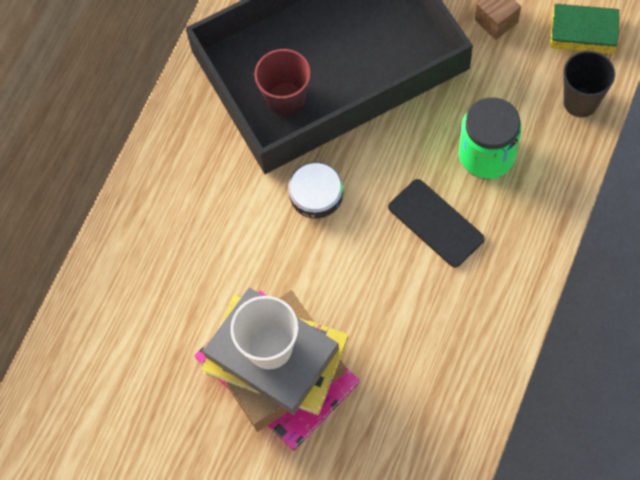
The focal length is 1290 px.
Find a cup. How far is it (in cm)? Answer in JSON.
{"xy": [587, 80], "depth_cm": 205.2}
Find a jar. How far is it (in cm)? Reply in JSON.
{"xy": [490, 138], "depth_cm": 191.9}
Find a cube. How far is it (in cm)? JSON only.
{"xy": [497, 16], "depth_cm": 207.4}
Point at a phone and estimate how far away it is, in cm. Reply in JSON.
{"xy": [436, 223], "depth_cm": 199.0}
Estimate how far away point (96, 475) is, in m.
1.88
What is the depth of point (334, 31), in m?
2.13
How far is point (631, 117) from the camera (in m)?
2.80
